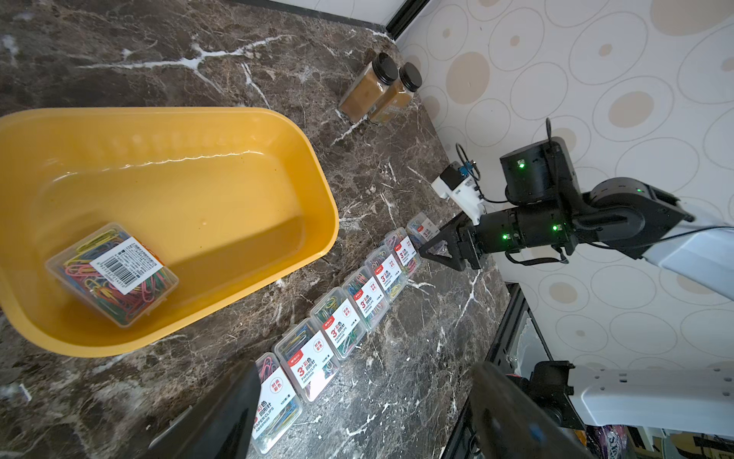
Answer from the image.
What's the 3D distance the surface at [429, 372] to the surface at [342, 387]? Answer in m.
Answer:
0.17
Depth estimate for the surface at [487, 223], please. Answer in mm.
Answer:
374
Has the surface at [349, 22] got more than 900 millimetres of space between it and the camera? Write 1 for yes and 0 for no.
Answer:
0
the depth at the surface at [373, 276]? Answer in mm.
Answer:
371
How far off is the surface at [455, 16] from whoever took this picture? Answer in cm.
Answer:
60
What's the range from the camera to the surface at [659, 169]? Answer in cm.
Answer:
48
